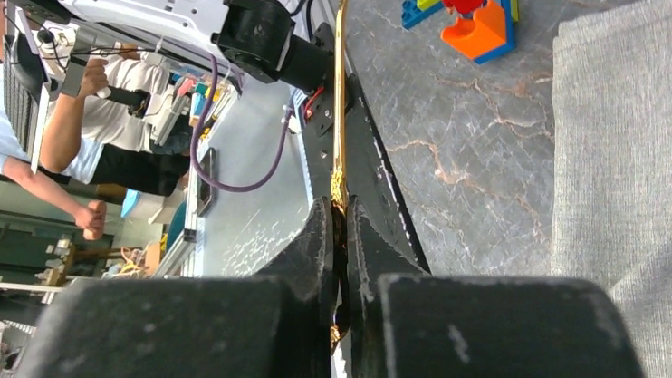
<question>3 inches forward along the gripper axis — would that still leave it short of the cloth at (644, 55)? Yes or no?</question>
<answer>yes</answer>
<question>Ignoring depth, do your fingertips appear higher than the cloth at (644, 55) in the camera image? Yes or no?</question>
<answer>No</answer>
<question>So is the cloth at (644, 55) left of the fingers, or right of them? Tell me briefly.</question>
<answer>Right!</answer>
